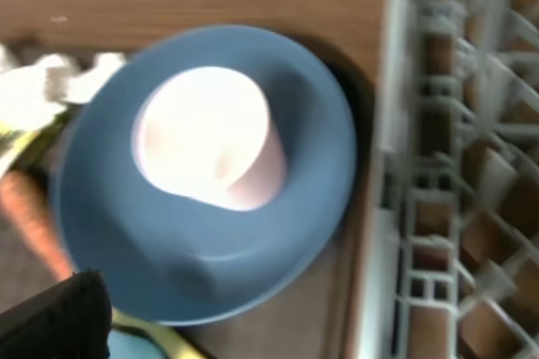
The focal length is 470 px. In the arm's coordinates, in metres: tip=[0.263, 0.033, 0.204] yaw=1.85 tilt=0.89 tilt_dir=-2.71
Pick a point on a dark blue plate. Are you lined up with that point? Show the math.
Dark blue plate: at (195, 260)
Spot straight below the gripper: (381, 335)
Error right in the picture ≈ -0.134 m
Error up in the picture ≈ 0.052 m
Picture right, in the arm's axes = (cos(yaw), sin(yaw)) = (cos(1.85), sin(1.85)) = (-0.276, 0.961)
Picture up, in the arm's axes = (-sin(yaw), cos(yaw)) = (-0.961, -0.276)
Move = error right × picture right + error up × picture up = -0.134 × (-0.276, 0.961) + 0.052 × (-0.961, -0.276) = (-0.013, -0.143) m
Goal = tip + move = (0.263, 0.033) + (-0.013, -0.143) = (0.250, -0.110) m
Length of the move = √((-0.013)² + (-0.143)²) = 0.144 m
Lined up (within 0.02 m)? 0.144 ≥ 0.02, so no
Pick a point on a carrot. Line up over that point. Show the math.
Carrot: at (21, 198)
Spot straight below the gripper: (381, 335)
Error right in the picture ≈ -0.262 m
Error up in the picture ≈ 0.094 m
Picture right, in the arm's axes = (cos(yaw), sin(yaw)) = (cos(1.85), sin(1.85)) = (-0.276, 0.961)
Picture up, in the arm's axes = (-sin(yaw), cos(yaw)) = (-0.961, -0.276)
Move = error right × picture right + error up × picture up = -0.262 × (-0.276, 0.961) + 0.094 × (-0.961, -0.276) = (-0.018, -0.278) m
Goal = tip + move = (0.263, 0.033) + (-0.018, -0.278) = (0.245, -0.245) m
Length of the move = √((-0.018)² + (-0.278)²) = 0.279 m
Lined up before moving (within 0.02 m)? 0.279 ≥ 0.02, so no
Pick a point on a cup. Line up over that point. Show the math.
Cup: at (208, 153)
Spot straight below the gripper: (381, 335)
Error right in the picture ≈ -0.091 m
Error up in the picture ≈ 0.093 m
Picture right, in the arm's axes = (cos(yaw), sin(yaw)) = (cos(1.85), sin(1.85)) = (-0.276, 0.961)
Picture up, in the arm's axes = (-sin(yaw), cos(yaw)) = (-0.961, -0.276)
Move = error right × picture right + error up × picture up = -0.091 × (-0.276, 0.961) + 0.093 × (-0.961, -0.276) = (-0.064, -0.113) m
Goal = tip + move = (0.263, 0.033) + (-0.064, -0.113) = (0.199, -0.080) m
Length of the move = √((-0.064)² + (-0.113)²) = 0.130 m
Lined up before moving (within 0.02 m)? 0.130 ≥ 0.02, so no
